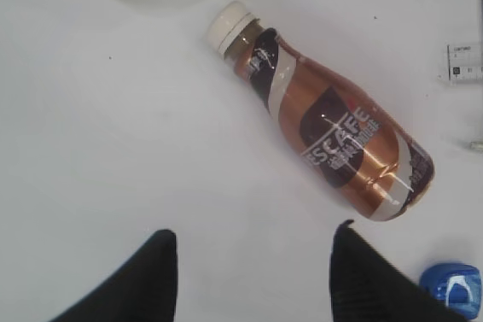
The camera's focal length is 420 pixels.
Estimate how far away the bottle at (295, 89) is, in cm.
24.9
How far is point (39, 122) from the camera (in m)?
0.281
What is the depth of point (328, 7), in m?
0.296
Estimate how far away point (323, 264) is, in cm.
29.9
